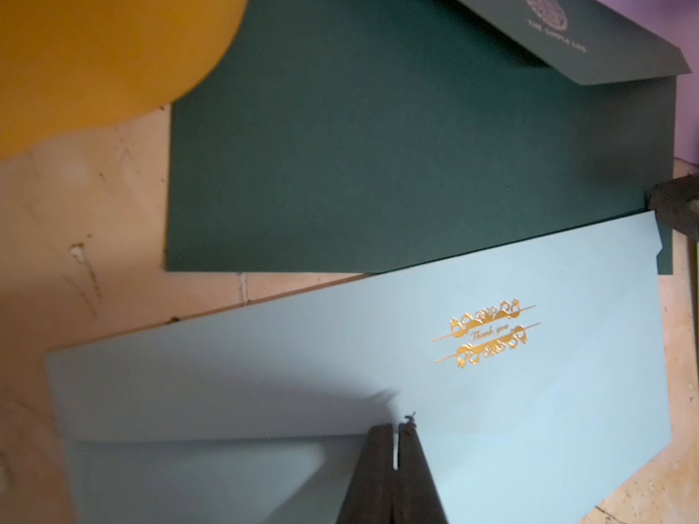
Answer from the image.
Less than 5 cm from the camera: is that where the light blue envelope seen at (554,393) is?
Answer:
No
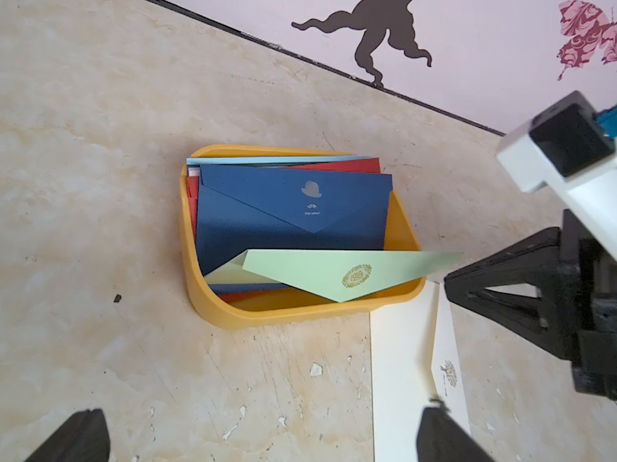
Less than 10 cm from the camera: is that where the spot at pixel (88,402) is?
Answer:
No
